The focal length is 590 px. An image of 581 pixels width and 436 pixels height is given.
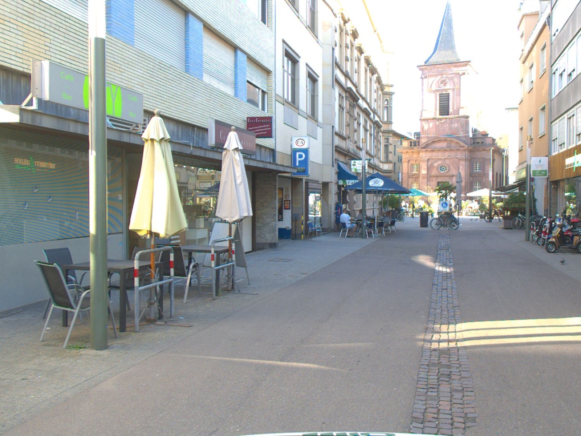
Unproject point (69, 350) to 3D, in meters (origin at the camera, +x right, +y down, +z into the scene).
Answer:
(-2.38, 1.36, 6.45)

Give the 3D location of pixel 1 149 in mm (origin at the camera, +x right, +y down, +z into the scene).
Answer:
(-3864, -870, 8048)

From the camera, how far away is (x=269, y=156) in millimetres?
20404

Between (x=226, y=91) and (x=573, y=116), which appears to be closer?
(x=226, y=91)

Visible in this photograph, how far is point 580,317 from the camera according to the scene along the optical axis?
327 inches

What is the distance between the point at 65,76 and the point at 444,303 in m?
6.76

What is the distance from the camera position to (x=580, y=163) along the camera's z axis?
22.9 m

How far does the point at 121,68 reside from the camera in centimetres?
1089

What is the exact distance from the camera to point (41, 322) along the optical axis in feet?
25.8

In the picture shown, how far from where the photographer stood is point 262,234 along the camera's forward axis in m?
20.9

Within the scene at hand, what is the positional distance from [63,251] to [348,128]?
2952 centimetres

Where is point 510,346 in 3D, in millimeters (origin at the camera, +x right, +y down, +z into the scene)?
(2505, 1397, 6576)

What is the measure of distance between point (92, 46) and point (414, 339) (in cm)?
482

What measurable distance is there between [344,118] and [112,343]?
30.4 meters

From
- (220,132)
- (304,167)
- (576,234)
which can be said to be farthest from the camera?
(304,167)

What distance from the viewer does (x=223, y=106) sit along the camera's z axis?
15862mm

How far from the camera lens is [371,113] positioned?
4950cm

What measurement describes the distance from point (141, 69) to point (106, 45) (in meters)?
5.44

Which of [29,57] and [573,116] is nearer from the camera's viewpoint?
[29,57]

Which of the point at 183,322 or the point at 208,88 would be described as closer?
the point at 183,322

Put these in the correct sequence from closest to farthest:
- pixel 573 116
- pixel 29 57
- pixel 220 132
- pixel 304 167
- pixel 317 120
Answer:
1. pixel 29 57
2. pixel 220 132
3. pixel 304 167
4. pixel 573 116
5. pixel 317 120

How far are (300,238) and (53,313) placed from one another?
17.5 metres

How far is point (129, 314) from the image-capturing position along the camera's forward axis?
329 inches
